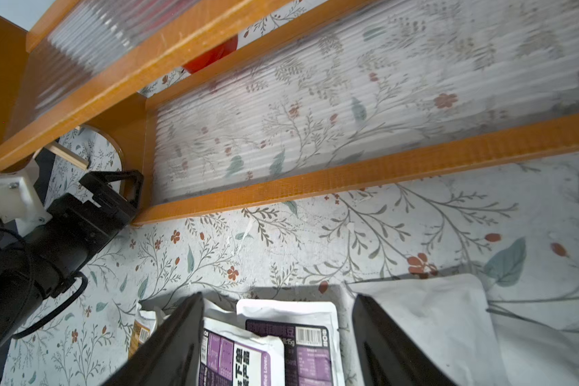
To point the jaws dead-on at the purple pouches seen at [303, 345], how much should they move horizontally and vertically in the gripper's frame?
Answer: 18 mm to the right and 108 mm down
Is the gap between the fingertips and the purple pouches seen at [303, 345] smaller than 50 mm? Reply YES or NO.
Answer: NO
